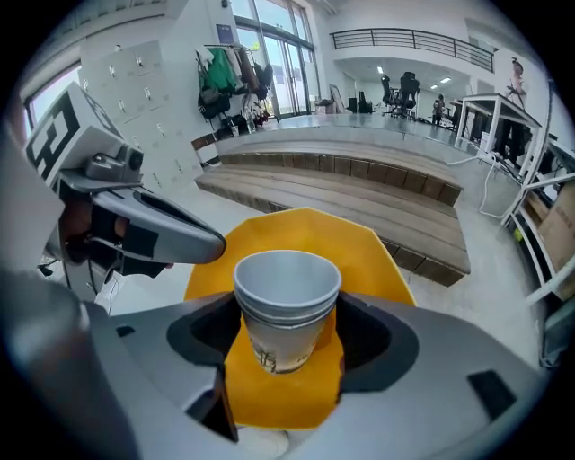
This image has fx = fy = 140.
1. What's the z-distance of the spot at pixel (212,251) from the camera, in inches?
Approx. 4.0 in
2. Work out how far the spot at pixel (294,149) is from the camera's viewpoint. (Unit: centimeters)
Approx. 77.1 cm
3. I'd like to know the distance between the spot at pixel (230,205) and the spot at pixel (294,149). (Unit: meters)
Approx. 0.529 m
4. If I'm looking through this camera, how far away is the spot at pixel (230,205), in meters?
Approx. 0.807 m
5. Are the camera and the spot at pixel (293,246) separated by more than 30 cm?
Nope
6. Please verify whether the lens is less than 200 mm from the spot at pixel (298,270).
Yep
